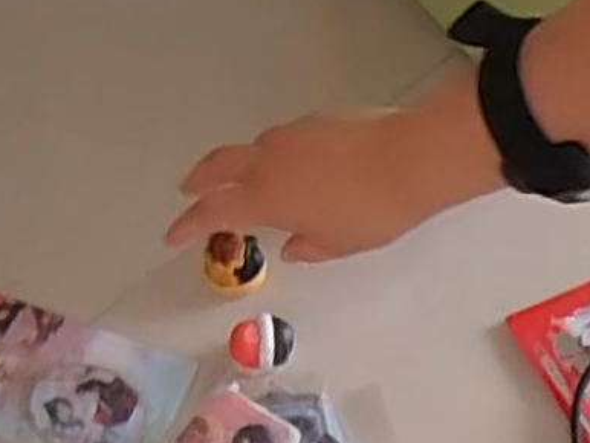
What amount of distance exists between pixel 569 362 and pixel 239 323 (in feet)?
0.60

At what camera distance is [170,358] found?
563 millimetres

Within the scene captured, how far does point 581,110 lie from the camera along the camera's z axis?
0.36 m

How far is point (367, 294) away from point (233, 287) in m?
0.08

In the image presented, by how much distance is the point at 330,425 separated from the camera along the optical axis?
1.738 feet

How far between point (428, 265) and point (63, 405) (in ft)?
0.72

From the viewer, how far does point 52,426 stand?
55.1 centimetres

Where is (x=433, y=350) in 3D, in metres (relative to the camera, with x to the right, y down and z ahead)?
(0.078, 0.073, 0.561)

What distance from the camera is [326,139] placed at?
0.46 metres

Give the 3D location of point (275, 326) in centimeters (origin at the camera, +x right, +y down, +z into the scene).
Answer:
(-1.0, 5.8, 55.2)

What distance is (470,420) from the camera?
536 millimetres

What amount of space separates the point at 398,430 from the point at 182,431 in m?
0.12

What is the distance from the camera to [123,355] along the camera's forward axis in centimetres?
56.9

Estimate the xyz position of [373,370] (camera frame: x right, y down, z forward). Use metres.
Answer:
(0.044, 0.083, 0.557)

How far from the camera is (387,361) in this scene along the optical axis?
22.03 inches

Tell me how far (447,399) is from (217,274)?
0.15 m

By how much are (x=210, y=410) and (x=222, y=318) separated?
6.3cm

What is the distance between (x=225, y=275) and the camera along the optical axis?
0.58 metres
